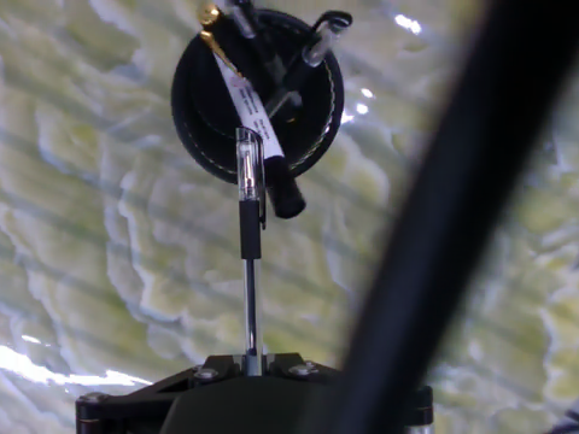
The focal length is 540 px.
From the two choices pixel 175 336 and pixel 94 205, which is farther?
pixel 175 336

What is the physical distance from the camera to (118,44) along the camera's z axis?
350 mm

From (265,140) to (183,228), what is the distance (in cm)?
13.6

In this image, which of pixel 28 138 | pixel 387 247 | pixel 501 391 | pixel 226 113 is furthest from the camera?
pixel 501 391

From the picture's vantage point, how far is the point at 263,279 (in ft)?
1.387

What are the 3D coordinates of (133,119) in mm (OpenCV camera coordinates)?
(-107, -66, 368)

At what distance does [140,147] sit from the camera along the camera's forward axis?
14.74 inches

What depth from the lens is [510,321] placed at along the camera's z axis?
469 millimetres

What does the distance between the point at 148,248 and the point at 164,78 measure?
0.407 ft

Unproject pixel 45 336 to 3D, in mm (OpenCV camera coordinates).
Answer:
(-189, 93, 413)

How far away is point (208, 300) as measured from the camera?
42.2 cm

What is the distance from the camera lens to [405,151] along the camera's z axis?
40.4 centimetres

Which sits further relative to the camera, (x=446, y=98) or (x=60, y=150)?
(x=446, y=98)

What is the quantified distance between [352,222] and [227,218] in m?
0.095

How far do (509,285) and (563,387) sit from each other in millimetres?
127

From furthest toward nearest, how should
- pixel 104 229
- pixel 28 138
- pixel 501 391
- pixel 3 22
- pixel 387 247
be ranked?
pixel 501 391, pixel 387 247, pixel 104 229, pixel 28 138, pixel 3 22

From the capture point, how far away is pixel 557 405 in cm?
50.9

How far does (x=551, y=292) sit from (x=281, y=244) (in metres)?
0.231

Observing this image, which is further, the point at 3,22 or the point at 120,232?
the point at 120,232

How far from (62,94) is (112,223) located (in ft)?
0.312

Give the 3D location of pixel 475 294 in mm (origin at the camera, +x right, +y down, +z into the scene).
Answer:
(152, 64, 456)

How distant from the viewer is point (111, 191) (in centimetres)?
38.2

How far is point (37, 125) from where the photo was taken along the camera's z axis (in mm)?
360
